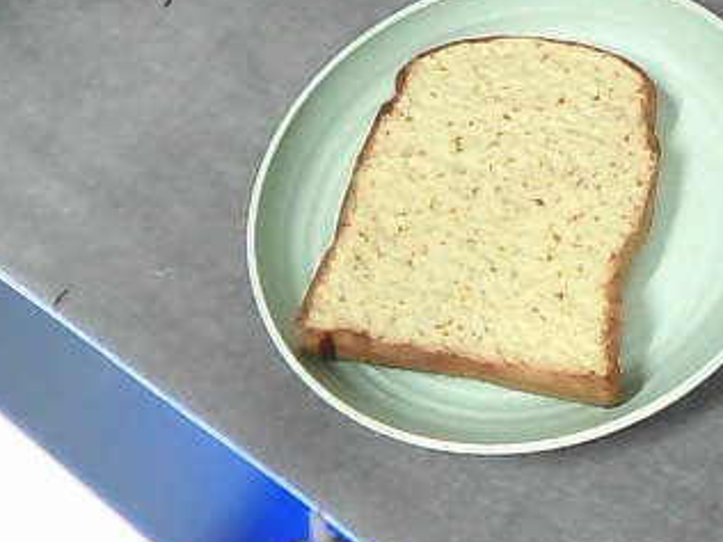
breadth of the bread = 4.3 inches
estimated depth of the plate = 14.2 inches
